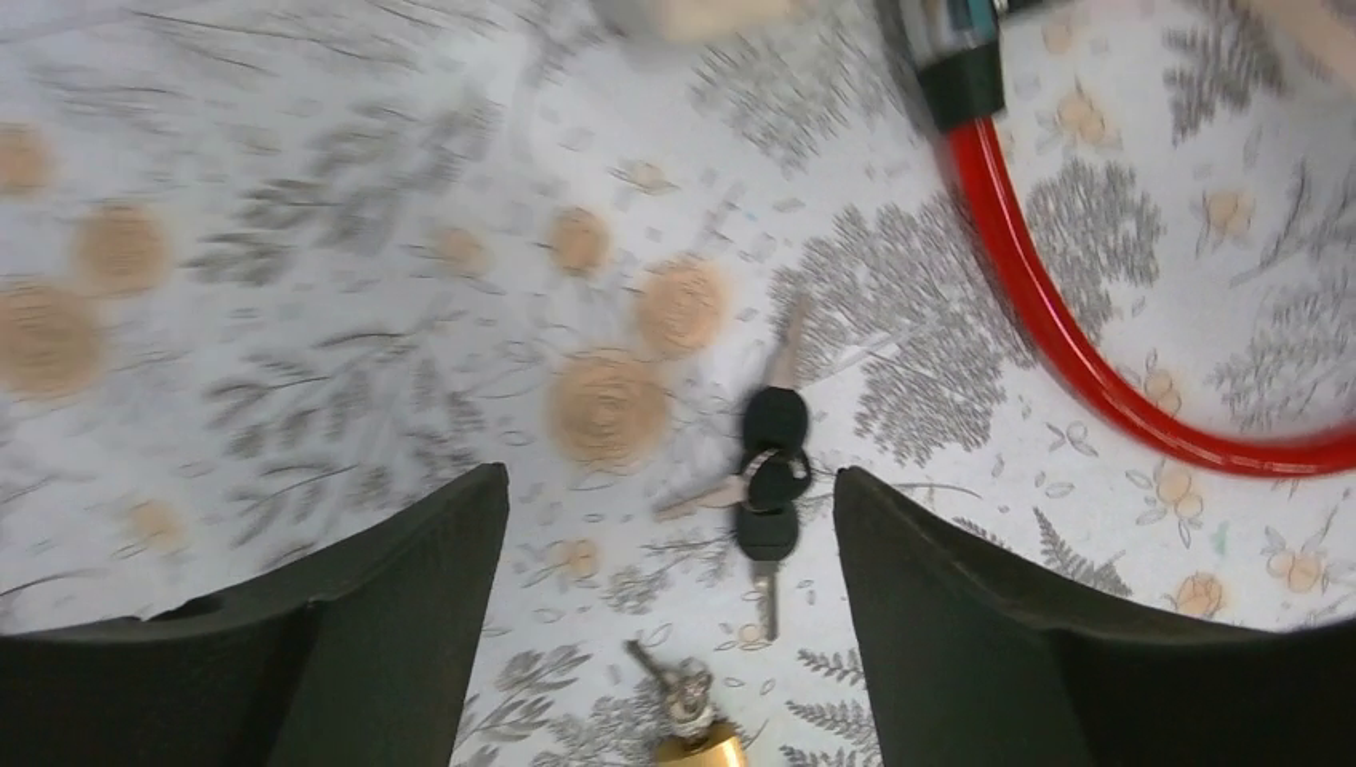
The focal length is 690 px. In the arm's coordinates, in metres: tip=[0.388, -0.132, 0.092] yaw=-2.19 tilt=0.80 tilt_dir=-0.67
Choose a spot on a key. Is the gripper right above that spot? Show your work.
Key: pixel (765, 528)
Where the gripper would land: (664, 428)
Error right in the image ≈ 0.033 m
Error up in the image ≈ -0.033 m
Image right, in the arm's axes = (cos(yaw), sin(yaw)) = (cos(-2.19), sin(-2.19)) = (-0.580, -0.814)
Image up, in the arm's axes = (-sin(yaw), cos(yaw)) = (0.814, -0.580)
Move = error right · image right + error up · image up = 0.033 · (-0.580, -0.814) + (-0.033) · (0.814, -0.580) = (-0.046, -0.008) m
New position = tip + move = (0.388, -0.132) + (-0.046, -0.008) = (0.342, -0.140) m
Distance to move = √((-0.046)² + (-0.008)²) = 0.047 m
Lined up (within 0.02 m)? 0.047 ≥ 0.02, so no
